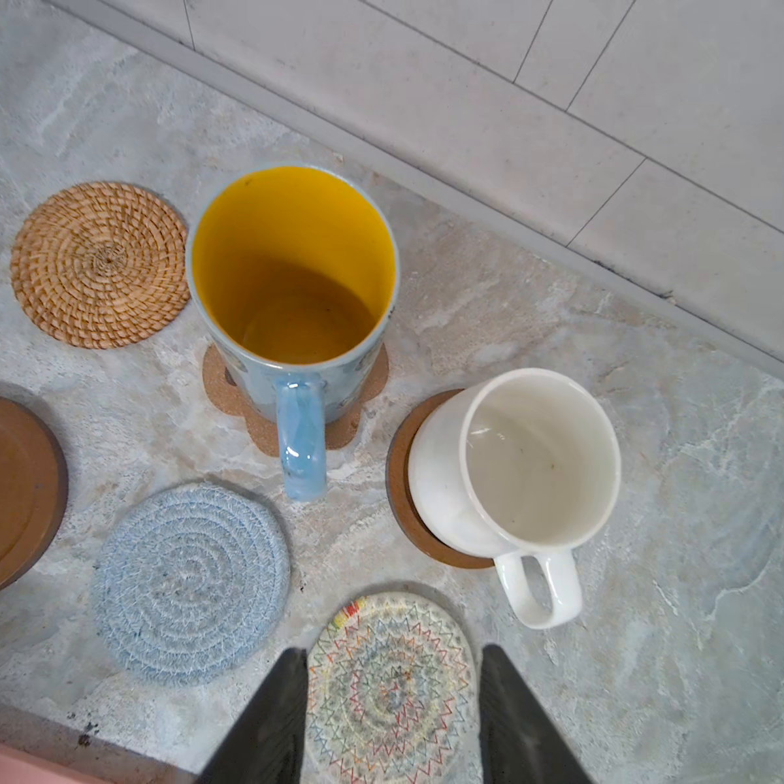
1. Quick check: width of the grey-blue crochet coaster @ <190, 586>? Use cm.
approximately 10.6 centimeters
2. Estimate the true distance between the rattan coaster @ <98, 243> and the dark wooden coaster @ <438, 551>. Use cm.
approximately 28.4 centimeters
